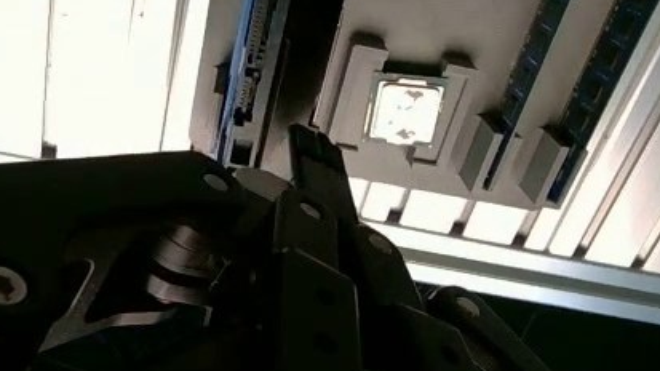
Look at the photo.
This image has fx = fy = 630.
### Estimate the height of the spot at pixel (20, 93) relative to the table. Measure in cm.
~0.0 cm

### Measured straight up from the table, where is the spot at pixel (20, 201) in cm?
~24.2 cm

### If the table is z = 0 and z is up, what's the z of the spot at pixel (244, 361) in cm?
~25.4 cm

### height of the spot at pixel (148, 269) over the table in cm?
~22.8 cm

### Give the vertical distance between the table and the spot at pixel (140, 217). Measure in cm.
~23.3 cm

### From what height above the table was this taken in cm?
~31.9 cm

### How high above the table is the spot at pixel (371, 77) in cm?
~1.6 cm

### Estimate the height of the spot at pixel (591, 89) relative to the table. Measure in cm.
~2.1 cm

